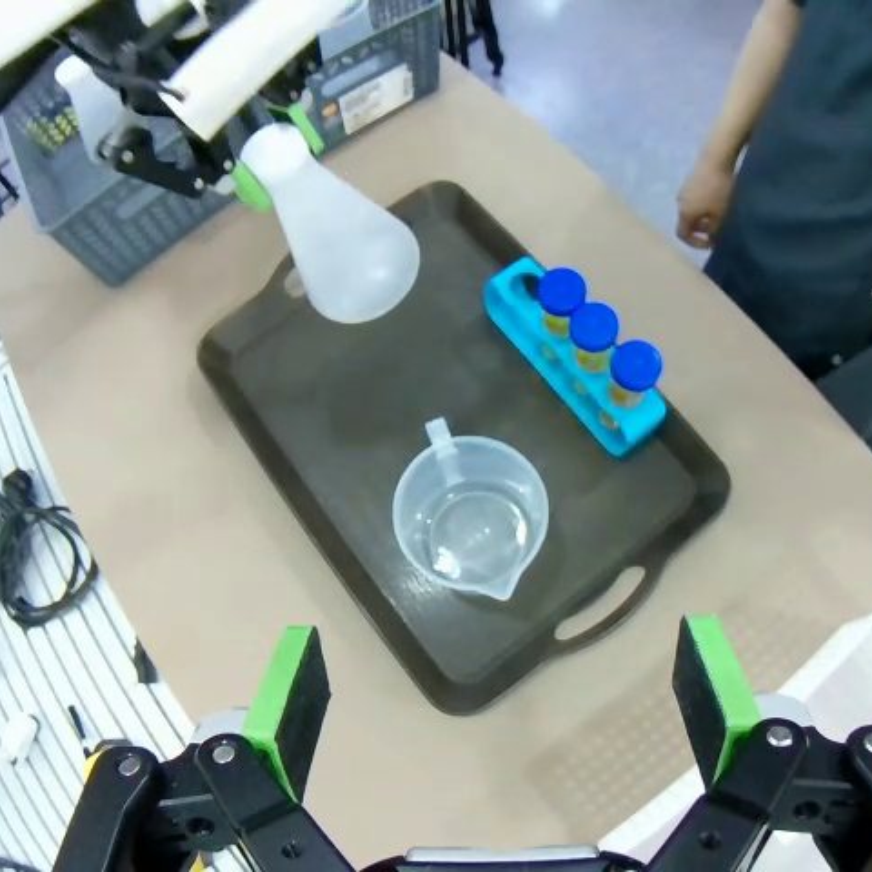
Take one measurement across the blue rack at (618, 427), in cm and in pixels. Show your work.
Real size ~ 17.2 cm
Edges: (497, 275), (646, 437)
Apparent size = sqrt((646 - 497)**2 + (437 - 275)**2) = 220 px
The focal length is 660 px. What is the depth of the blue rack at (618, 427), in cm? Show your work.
Distance = focal length * real size / apparent size = 660 * 17.2 / 220 = 51.6 cm
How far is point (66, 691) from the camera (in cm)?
60.1
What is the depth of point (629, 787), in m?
0.452
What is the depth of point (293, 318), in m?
0.572
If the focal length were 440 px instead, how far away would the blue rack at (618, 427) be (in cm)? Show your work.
Distance = focal length * real size / apparent size = 440 * 17.2 / 220 = 34.4 cm
